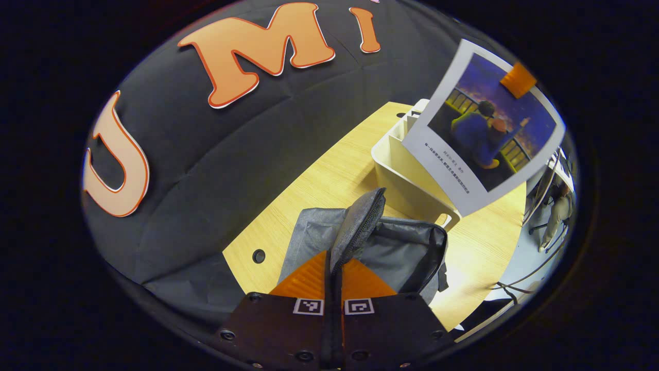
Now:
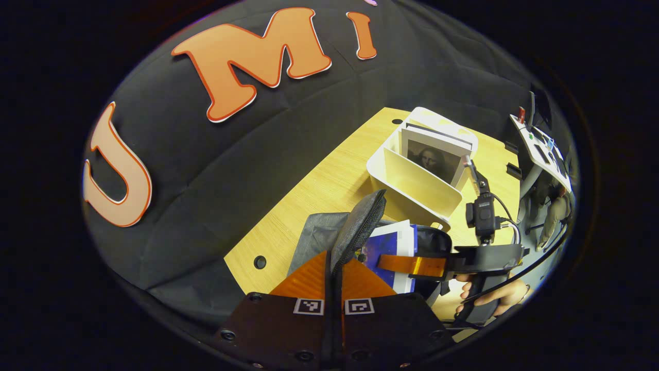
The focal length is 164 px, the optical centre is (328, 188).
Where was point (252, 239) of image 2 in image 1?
[251, 232]
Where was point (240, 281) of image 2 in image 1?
[238, 276]
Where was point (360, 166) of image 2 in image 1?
[364, 157]
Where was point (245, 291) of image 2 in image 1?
[243, 289]
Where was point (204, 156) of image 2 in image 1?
[204, 143]
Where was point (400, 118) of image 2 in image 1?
[404, 111]
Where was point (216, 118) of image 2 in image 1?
[217, 104]
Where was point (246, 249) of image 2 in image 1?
[245, 242]
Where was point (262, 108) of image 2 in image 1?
[265, 96]
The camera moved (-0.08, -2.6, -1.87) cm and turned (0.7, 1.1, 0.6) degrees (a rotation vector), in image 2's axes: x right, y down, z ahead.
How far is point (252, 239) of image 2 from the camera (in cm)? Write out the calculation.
Match in image 1: (251, 232)
Lens distortion: too large to triangulate
Estimated depth: about 55.0 cm
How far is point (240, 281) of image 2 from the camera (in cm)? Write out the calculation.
Match in image 1: (238, 276)
Lens distortion: too large to triangulate
Estimated depth: about 46.3 cm
